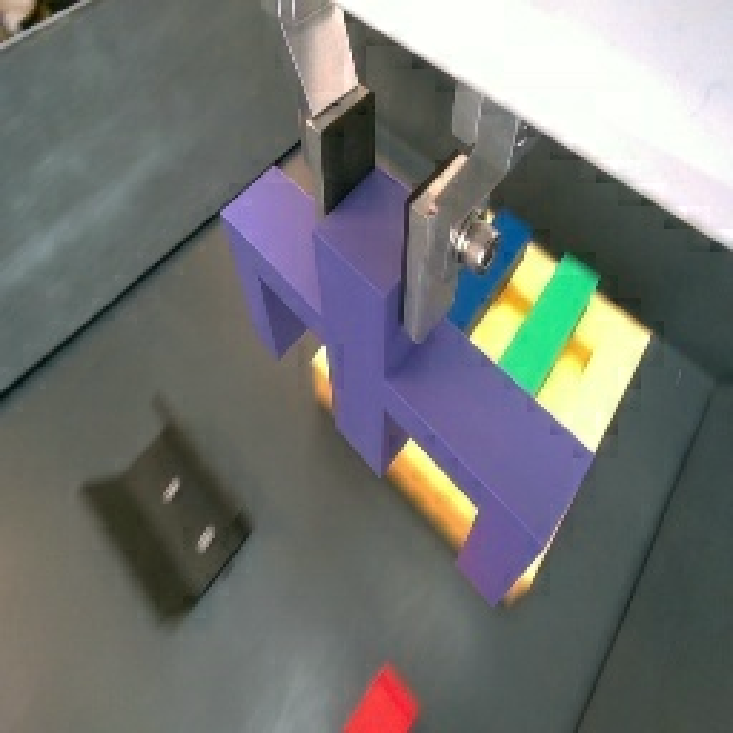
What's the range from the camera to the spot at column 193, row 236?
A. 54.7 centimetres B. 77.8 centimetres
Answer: A.
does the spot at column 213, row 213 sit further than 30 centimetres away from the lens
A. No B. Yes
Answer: B.
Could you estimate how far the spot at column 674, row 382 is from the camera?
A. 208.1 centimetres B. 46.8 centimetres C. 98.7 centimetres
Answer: B.
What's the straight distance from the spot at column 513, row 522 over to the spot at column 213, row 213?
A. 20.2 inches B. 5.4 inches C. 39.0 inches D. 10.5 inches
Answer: A.
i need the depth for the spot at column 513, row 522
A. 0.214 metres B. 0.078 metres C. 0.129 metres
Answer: C.
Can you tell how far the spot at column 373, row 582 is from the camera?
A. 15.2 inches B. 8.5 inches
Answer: A.
